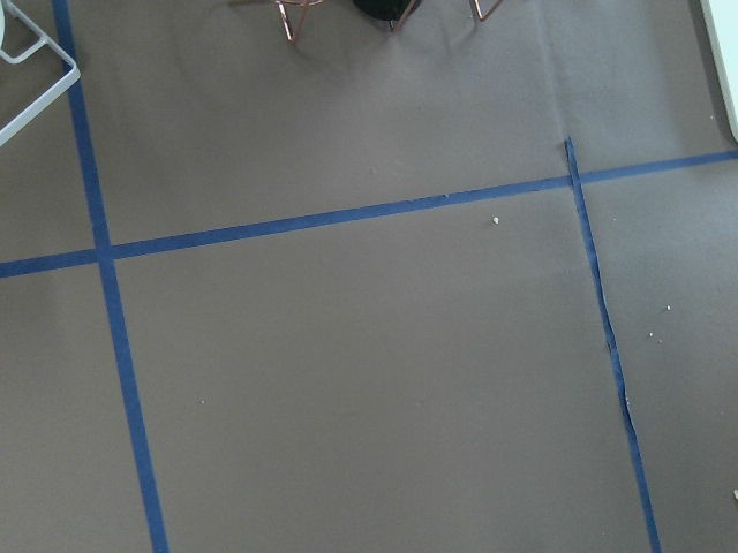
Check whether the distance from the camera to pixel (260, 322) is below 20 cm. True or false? False
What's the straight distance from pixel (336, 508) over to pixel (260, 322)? 15.3 cm
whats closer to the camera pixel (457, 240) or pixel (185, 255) Pixel (185, 255)
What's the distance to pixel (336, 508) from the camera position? 40.6 cm
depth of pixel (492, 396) 45.4 cm
